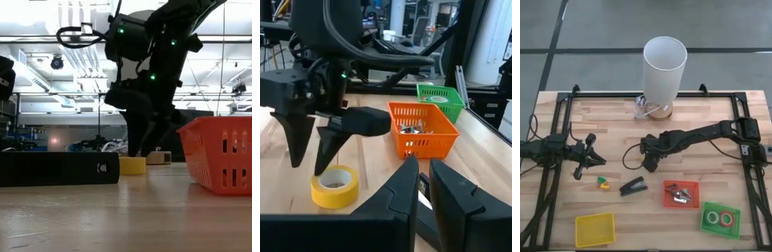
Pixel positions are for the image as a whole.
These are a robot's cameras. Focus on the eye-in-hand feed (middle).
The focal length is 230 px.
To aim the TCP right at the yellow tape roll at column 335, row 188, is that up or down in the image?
down

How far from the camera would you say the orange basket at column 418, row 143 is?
15.2 inches

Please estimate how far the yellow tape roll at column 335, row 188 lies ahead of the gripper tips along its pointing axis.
5.9 inches

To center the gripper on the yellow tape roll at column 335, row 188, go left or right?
left

